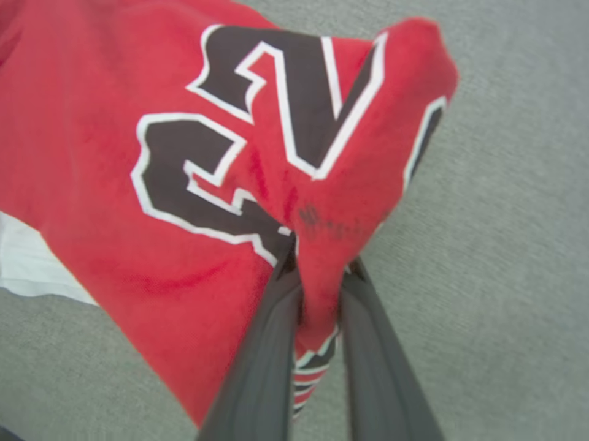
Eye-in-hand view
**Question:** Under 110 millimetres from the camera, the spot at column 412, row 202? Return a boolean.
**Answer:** False

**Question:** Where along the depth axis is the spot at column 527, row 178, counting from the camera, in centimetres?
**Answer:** The camera is 15.4 centimetres from the spot at column 527, row 178.

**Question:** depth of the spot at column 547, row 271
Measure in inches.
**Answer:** About 5.9 inches.

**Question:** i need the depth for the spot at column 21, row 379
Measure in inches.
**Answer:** 6.3 inches.

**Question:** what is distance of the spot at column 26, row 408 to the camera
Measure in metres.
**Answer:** The depth is 0.161 metres.

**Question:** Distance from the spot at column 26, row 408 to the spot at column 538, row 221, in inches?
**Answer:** My estimate is 11.5 inches.

